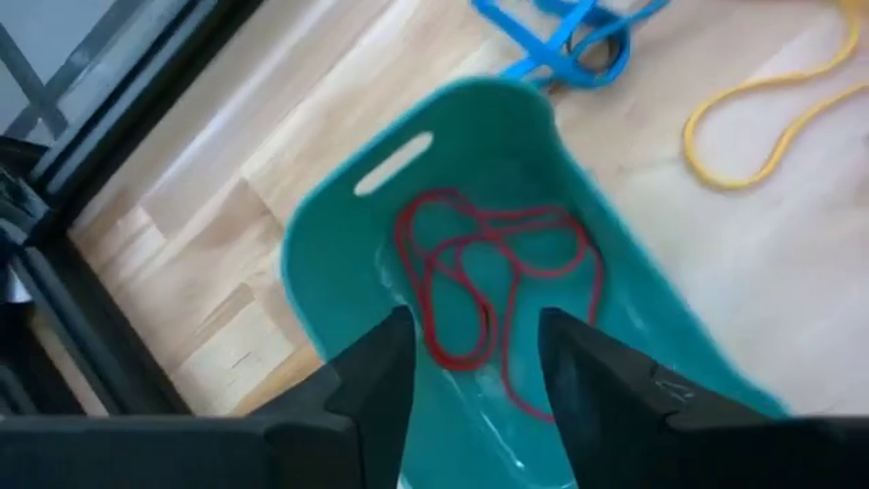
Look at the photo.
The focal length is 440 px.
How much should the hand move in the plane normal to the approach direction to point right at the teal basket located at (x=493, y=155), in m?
The in-plane displacement from the gripper axis to the teal basket located at (x=493, y=155) amounts to 0.012 m to the right and 0.030 m up.
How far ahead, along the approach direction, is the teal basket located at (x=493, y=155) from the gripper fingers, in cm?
For the fingertips to be even with the teal basket located at (x=493, y=155), the arm must advance 8.7 cm.
